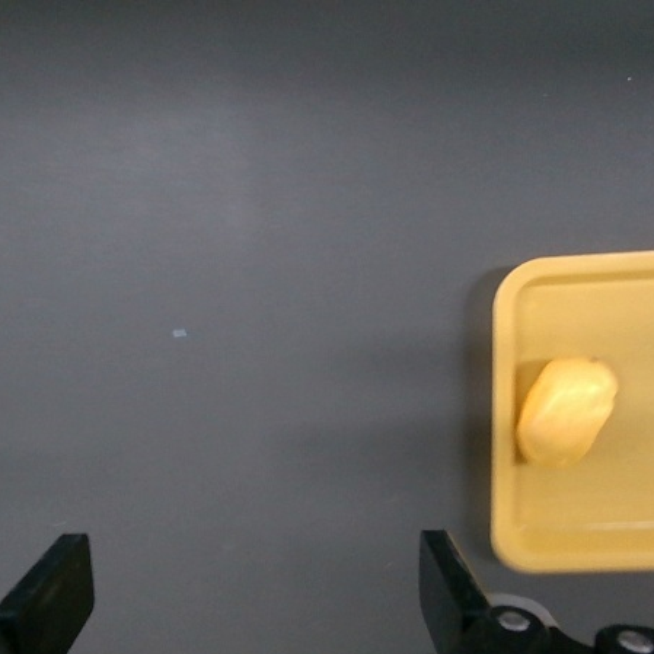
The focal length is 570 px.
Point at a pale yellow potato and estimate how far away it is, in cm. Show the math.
Pixel: (571, 396)
Opposite edges: (534, 463), (595, 360)
Size in the image = sqrt((595 - 534)^2 + (463 - 360)^2) = 120 px
Actual size: about 9.2 cm
Depth = focal length * actual size / size in the image = 570 * 9.2 / 120 = 43.7 cm
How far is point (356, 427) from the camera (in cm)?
48.8
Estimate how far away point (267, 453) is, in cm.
49.8
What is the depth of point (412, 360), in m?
0.47
